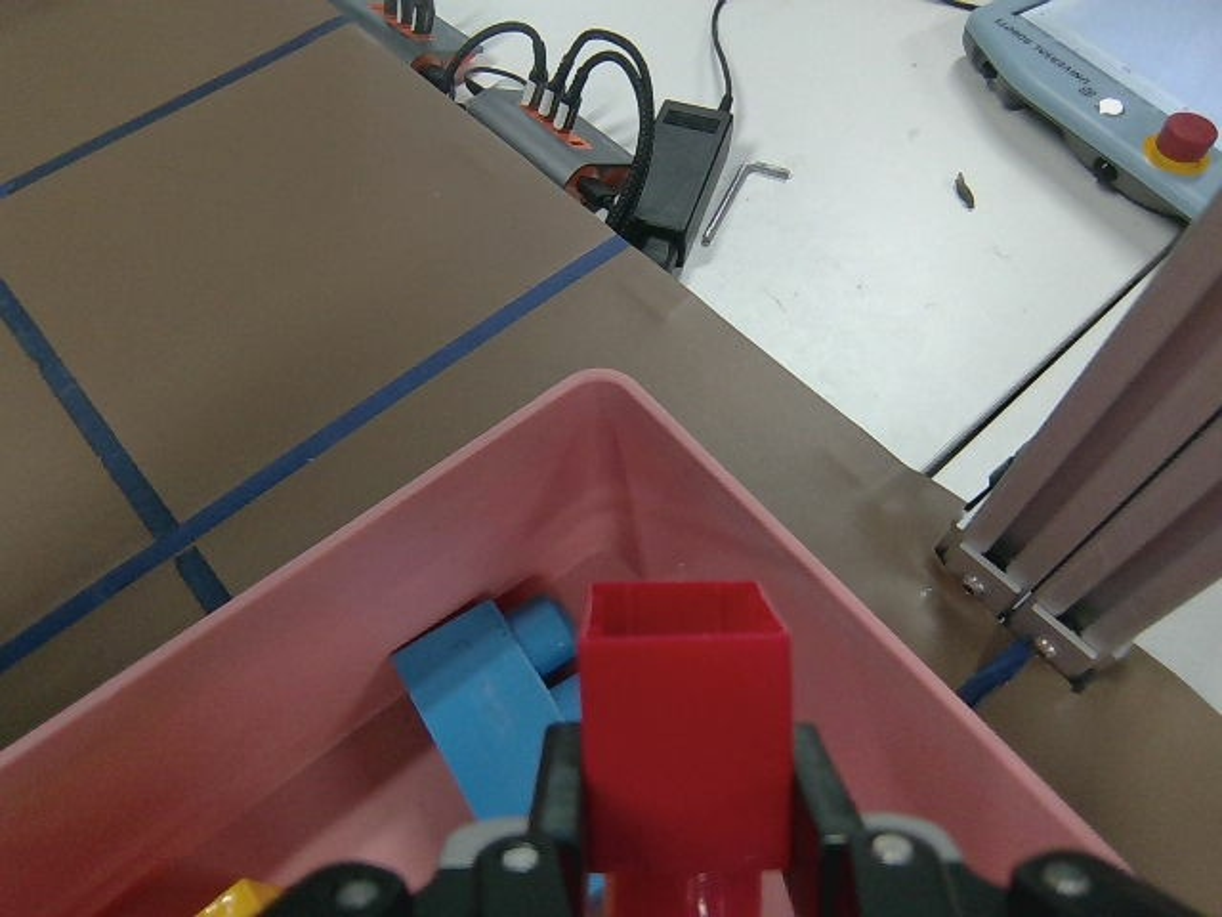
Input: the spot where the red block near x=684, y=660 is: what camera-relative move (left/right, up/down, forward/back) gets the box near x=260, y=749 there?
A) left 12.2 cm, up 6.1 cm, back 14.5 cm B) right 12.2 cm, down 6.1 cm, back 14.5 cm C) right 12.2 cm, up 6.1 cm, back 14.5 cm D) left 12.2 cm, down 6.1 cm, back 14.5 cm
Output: C) right 12.2 cm, up 6.1 cm, back 14.5 cm
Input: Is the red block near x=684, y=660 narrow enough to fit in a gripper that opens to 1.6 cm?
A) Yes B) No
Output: B) No
